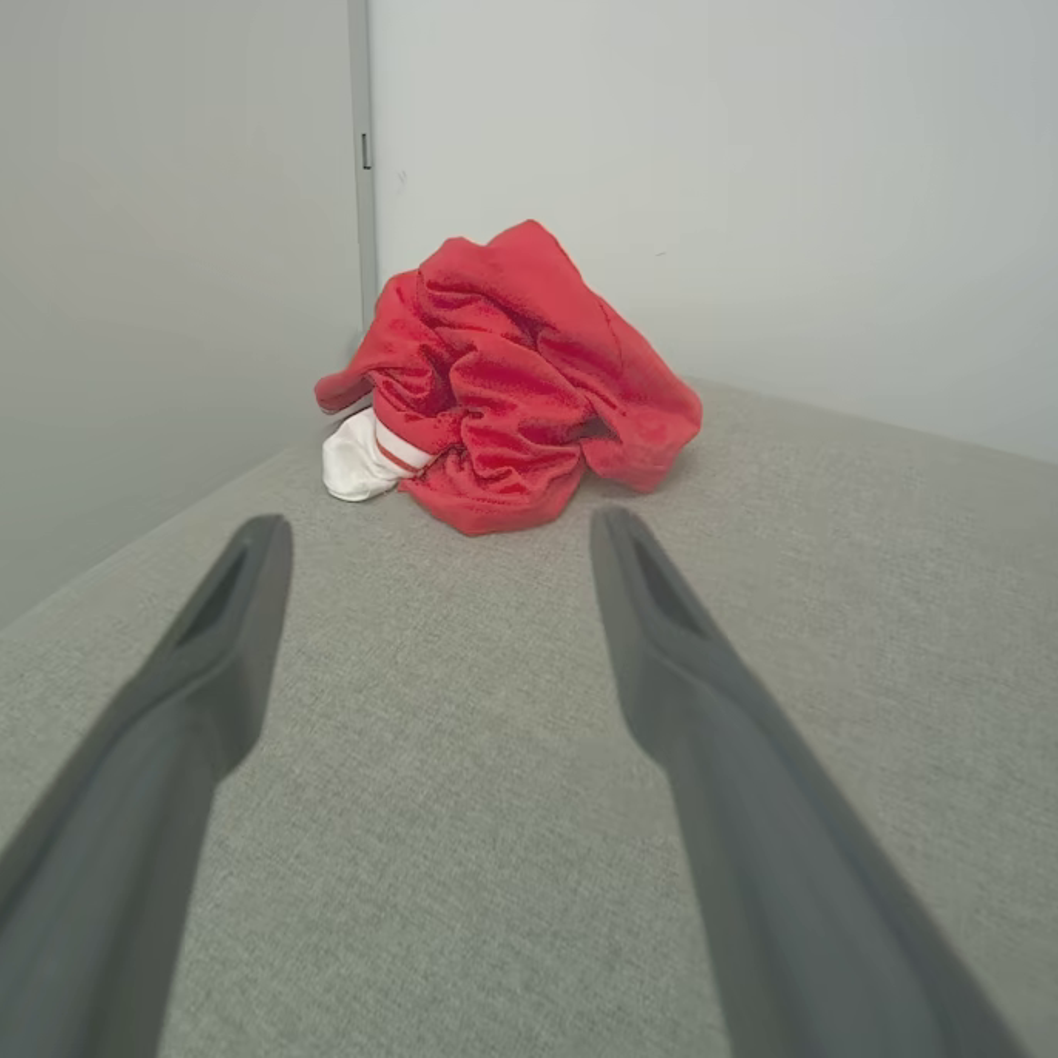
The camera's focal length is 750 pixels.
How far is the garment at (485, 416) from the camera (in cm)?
38.2
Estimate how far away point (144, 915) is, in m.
0.06
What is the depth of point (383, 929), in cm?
21.3
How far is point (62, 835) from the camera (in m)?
0.06
